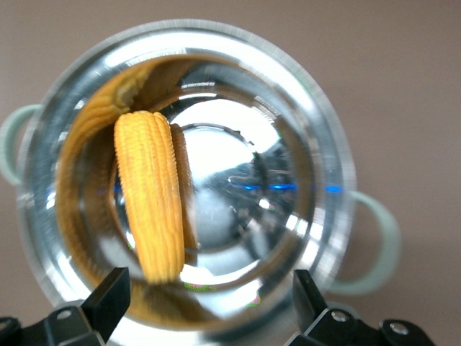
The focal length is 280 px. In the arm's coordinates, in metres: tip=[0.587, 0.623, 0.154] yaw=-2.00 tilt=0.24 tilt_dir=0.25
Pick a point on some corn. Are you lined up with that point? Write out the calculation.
Corn: at (148, 202)
Where the gripper would land: (240, 239)
Error right in the picture ≈ -0.066 m
Error up in the picture ≈ 0.041 m
Picture right, in the arm's axes = (cos(yaw), sin(yaw)) = (cos(-2.00), sin(-2.00)) = (-0.416, -0.909)
Picture up, in the arm's axes = (-sin(yaw), cos(yaw)) = (0.909, -0.416)
Move = error right · picture right + error up · picture up = -0.066 · (-0.416, -0.909) + 0.041 · (0.909, -0.416) = (0.065, 0.043) m
Target = tip + move = (0.587, 0.623) + (0.065, 0.043) = (0.652, 0.666) m
Length of the move = √(0.065² + 0.043²) = 0.078 m
Lined up (within 0.02 m)? 0.078 ≥ 0.02, so no
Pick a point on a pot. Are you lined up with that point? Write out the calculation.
Pot: at (324, 130)
Where the gripper would land: (240, 239)
Error right in the picture ≈ 0.070 m
Error up in the picture ≈ 0.088 m
Picture right, in the arm's axes = (cos(yaw), sin(yaw)) = (cos(-2.00), sin(-2.00)) = (-0.416, -0.909)
Picture up, in the arm's axes = (-sin(yaw), cos(yaw)) = (0.909, -0.416)
Move = error right · picture right + error up · picture up = 0.070 · (-0.416, -0.909) + 0.088 · (0.909, -0.416) = (0.051, -0.100) m
Target = tip + move = (0.587, 0.623) + (0.051, -0.100) = (0.638, 0.523) m
Length of the move = √(0.051² + (-0.100)²) = 0.112 m
Lined up (within 0.02 m)? 0.112 ≥ 0.02, so no
